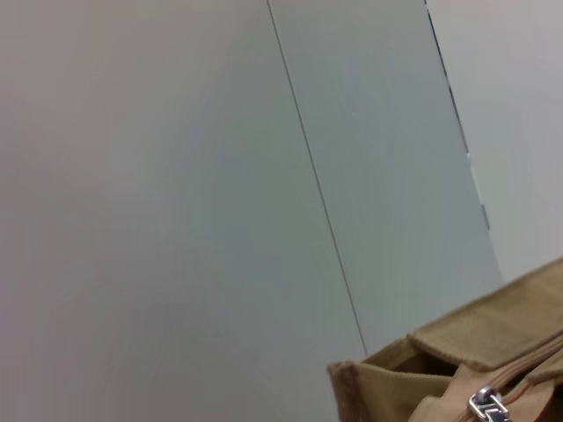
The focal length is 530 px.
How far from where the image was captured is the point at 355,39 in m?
0.670

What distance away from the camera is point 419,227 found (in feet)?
2.444

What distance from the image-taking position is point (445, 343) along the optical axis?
218 millimetres

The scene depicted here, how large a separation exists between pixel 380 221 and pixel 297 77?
0.214 meters

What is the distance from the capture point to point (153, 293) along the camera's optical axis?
1.469 feet

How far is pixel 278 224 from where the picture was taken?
1.817 feet

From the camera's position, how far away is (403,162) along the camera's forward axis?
73.1 centimetres

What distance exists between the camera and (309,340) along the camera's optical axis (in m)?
0.570

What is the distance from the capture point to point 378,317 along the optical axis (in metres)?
0.658

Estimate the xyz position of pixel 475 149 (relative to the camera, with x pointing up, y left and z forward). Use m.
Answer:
(0.100, -0.313, 0.847)

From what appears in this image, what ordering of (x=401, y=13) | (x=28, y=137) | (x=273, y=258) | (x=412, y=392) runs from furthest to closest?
(x=401, y=13) → (x=273, y=258) → (x=28, y=137) → (x=412, y=392)

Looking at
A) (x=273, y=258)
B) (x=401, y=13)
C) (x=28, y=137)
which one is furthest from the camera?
(x=401, y=13)

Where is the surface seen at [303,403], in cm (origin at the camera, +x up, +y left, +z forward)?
(-19.5, -2.9, 55.3)

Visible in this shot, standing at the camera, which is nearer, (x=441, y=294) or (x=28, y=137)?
(x=28, y=137)

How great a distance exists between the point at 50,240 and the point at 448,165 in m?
0.610

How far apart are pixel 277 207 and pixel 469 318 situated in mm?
334

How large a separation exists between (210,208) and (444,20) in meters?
0.526

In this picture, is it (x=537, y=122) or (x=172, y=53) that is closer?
(x=172, y=53)

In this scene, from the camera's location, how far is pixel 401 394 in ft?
0.662

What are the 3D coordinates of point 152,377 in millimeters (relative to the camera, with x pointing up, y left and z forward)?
(-134, 100, 441)

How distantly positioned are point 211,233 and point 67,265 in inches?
5.32

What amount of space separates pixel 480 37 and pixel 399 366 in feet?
2.281

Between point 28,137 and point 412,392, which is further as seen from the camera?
point 28,137
